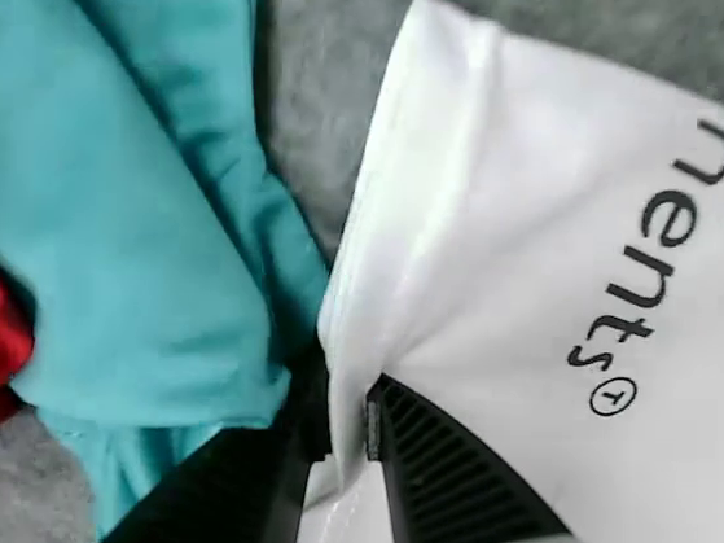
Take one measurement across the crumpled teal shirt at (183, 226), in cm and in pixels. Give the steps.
Real span ~ 5.7 cm
Edges: (4, 269), (292, 200)
Span in pixels = sqrt((292 - 4)**2 + (269 - 200)**2) = 296 px
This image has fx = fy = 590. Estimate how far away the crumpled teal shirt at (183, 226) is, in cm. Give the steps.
Distance = focal length * real span / span in pixels = 590 * 5.7 / 296 = 11.4 cm
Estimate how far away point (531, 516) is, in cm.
8.6
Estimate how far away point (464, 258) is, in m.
0.128
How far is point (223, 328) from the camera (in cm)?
10.7
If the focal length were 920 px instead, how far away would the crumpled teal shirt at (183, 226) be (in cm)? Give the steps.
Distance = focal length * real span / span in pixels = 920 * 5.7 / 296 = 17.7 cm
